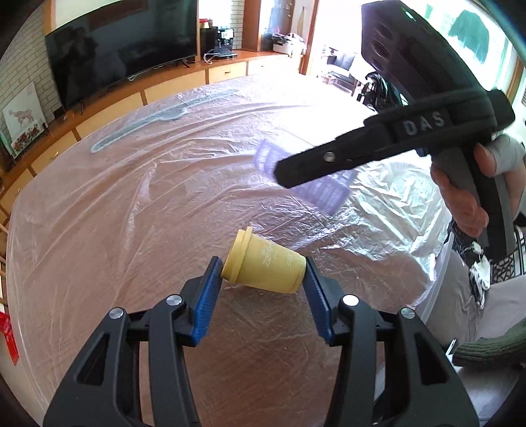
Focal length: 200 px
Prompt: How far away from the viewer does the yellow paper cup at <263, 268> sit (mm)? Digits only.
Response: 107

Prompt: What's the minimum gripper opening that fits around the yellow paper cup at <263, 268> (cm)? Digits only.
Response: 2.8

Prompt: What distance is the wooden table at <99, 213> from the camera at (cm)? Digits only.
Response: 14.7

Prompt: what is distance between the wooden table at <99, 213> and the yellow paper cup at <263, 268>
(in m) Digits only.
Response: 0.163

